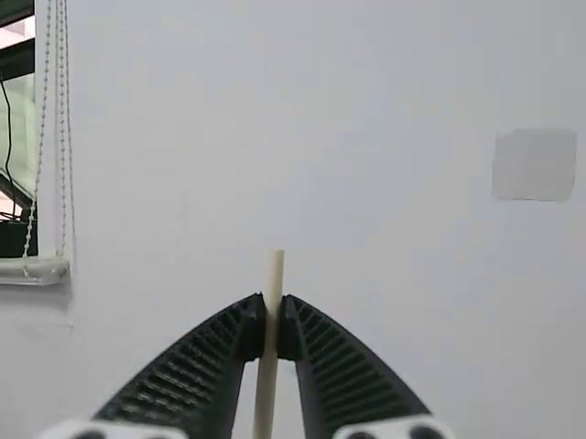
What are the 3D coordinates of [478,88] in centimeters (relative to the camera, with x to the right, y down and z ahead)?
(13.8, -10.3, 32.4)

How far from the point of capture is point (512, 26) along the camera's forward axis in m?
0.309

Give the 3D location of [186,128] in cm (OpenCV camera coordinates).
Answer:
(-12.8, -10.1, 45.5)

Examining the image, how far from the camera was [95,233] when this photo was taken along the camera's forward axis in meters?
0.511

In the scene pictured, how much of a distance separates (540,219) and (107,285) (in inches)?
18.42

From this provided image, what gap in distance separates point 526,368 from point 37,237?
1.893ft

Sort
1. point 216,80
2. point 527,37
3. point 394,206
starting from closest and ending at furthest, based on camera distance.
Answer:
point 527,37, point 394,206, point 216,80

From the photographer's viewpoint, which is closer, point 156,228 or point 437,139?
point 437,139

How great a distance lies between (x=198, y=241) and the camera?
1.493 ft

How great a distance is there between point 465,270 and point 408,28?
208 millimetres

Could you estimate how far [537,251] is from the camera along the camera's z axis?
12.31 inches

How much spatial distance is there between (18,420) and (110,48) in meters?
0.521

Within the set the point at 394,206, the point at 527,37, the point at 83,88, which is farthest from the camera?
the point at 83,88

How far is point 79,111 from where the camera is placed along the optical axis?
51.3cm

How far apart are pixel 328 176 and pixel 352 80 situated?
0.296 ft

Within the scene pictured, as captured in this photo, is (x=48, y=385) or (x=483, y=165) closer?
(x=483, y=165)

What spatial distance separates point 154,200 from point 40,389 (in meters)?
0.321

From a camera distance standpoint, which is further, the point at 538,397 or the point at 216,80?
the point at 216,80

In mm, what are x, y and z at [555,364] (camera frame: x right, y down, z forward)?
(192, 110, 314)

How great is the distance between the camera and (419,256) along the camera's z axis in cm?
35.7

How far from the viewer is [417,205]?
1.166ft

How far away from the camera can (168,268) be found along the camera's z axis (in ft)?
1.552

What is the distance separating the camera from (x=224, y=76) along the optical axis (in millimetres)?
433
